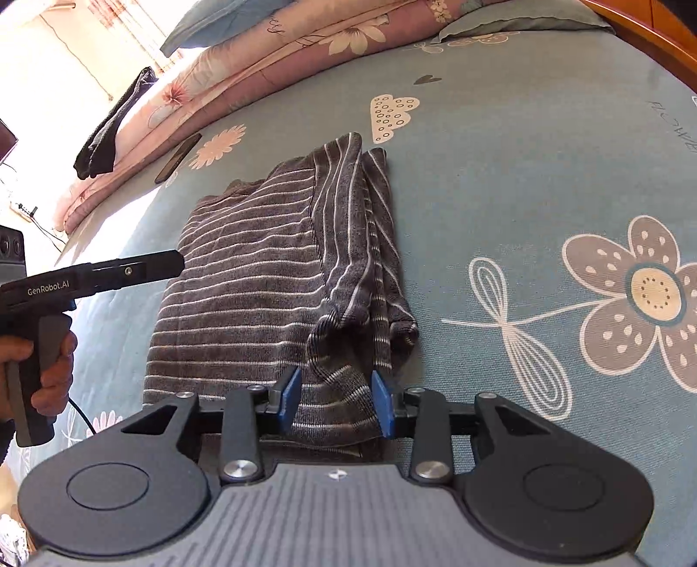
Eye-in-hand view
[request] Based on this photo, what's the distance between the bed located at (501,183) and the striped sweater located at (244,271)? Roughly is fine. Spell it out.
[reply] Two hundred forty millimetres.
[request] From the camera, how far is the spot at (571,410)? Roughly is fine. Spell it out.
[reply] One hundred forty-six millimetres.
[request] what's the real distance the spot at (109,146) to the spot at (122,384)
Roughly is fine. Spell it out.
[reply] Eight hundred sixteen millimetres.
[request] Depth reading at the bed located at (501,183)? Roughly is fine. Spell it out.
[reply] Two hundred forty-seven millimetres.
